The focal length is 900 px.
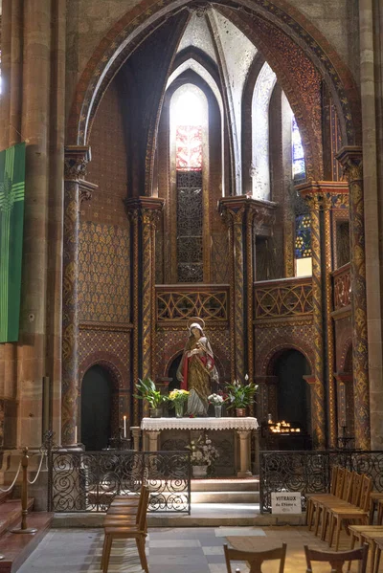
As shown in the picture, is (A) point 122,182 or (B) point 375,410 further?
(A) point 122,182

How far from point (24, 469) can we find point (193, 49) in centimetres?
1673

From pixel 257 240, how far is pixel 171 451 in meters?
12.2

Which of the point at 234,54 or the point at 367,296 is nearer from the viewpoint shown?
the point at 367,296

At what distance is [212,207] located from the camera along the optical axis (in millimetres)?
26671

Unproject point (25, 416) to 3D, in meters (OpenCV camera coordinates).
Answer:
(-2.82, 2.21, 15.32)

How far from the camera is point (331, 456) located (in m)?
16.2

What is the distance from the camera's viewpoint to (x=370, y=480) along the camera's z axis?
11220 mm

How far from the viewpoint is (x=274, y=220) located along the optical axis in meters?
26.0

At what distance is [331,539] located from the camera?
11689 mm

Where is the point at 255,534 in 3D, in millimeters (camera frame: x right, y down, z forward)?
(941, 3663, 13338)

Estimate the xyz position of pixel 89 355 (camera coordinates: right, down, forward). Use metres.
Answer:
(-2.67, 1.80, 23.63)

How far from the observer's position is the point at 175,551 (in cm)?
1195

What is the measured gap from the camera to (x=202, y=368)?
19.4m

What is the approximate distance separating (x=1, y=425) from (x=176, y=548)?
5.48 m

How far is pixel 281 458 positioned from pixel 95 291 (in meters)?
10.2

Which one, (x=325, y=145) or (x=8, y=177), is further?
(x=325, y=145)

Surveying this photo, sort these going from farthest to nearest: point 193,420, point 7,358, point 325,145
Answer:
point 325,145, point 193,420, point 7,358

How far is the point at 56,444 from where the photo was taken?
15.8 metres

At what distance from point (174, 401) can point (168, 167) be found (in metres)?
9.88

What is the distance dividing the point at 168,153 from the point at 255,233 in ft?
12.9

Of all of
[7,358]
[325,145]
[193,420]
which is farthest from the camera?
[325,145]

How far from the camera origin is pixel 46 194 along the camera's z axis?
16.2 meters
